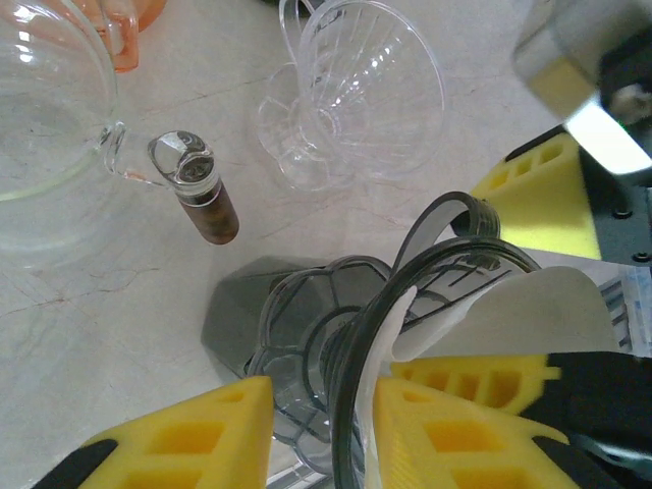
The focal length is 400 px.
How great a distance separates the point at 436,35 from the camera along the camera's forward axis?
1.203 feet

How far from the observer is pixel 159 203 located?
240 mm

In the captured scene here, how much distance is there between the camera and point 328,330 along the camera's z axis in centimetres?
17.4

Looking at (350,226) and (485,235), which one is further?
(350,226)

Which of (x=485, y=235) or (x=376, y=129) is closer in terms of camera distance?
(x=485, y=235)

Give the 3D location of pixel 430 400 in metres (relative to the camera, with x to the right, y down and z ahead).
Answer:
(0.021, 0.029, 0.076)

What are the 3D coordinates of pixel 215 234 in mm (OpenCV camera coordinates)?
(-53, -6, 204)

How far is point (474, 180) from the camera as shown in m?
0.380

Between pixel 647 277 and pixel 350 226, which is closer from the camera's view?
pixel 350 226

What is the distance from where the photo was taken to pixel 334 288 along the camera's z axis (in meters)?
0.178

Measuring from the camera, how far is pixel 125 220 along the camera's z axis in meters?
0.230

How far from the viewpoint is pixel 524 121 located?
0.426m

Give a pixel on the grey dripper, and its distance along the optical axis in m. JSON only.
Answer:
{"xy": [306, 336], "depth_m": 0.171}

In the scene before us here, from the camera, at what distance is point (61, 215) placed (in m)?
0.214

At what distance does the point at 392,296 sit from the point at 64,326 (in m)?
0.192

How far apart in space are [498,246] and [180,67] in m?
0.221

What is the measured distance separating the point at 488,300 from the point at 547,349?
2.4 centimetres

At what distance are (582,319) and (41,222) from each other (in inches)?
9.73
